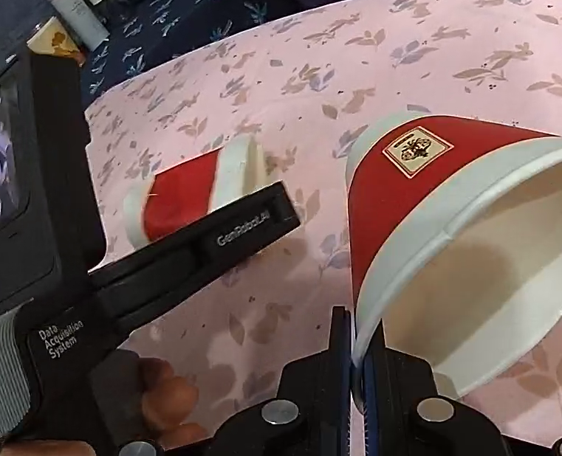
### Is the spot at pixel column 238, row 236 more remote from the camera than the spot at pixel column 262, row 389?
no

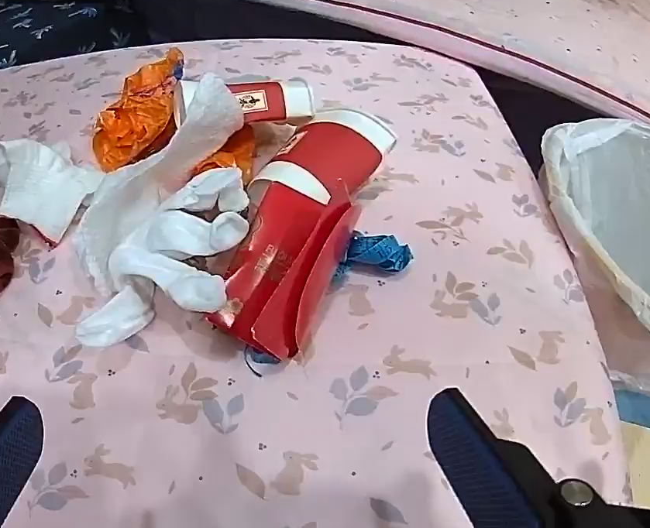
### Is the spot at pixel column 29, row 134 more remote from the camera than the spot at pixel column 230, row 515?
yes

